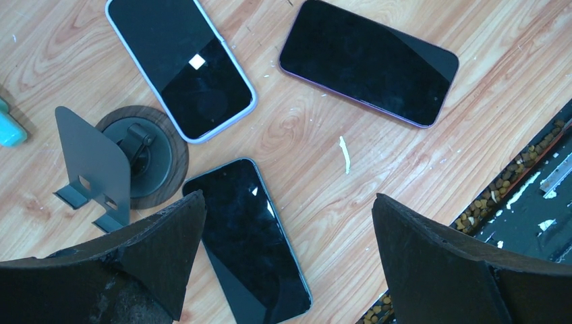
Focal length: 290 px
1. When adding a border on one side to centre the pale-cased phone at pixel x=181, y=64, which side gets the border, right or left?
A) left
B) right
A
2. If this image were spun half a turn, would the gripper appear left of the purple-edged phone at pixel x=369, y=62?
A) no
B) yes
A
3. If a card slides sideways across the lens and the pale-cased phone at pixel x=181, y=64 is still visible after the purple-edged phone at pixel x=369, y=62 is hidden, which side did the card come from, left or right?
A) right
B) left
A
4. If you covered the right half of this photo with your hand, would most of the round-based grey stand at pixel x=121, y=158 still be visible?
A) no
B) yes
B
5. With a gradient filter shading the upper part of the frame, which of the dark phone at pixel x=246, y=266 or the pale-cased phone at pixel x=181, y=64 receives heavier shading?
A) the pale-cased phone
B) the dark phone
A
